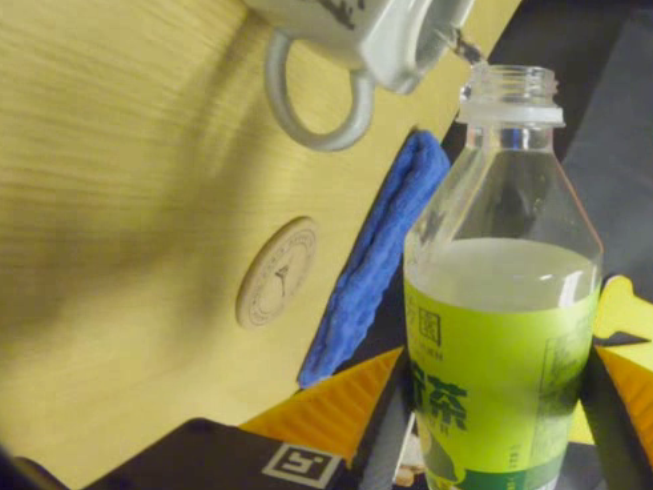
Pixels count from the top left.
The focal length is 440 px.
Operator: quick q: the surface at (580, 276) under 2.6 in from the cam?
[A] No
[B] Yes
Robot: [A]
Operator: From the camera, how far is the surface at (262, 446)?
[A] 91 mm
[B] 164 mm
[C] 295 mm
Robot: [A]
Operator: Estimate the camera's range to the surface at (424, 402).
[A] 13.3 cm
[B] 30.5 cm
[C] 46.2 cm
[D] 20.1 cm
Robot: [A]
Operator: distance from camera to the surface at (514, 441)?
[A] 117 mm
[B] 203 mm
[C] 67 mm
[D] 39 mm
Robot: [A]
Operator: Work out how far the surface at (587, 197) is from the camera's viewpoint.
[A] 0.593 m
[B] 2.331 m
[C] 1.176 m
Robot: [A]
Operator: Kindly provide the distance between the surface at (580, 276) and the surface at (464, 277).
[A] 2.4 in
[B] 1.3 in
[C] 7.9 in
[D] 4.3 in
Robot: [B]
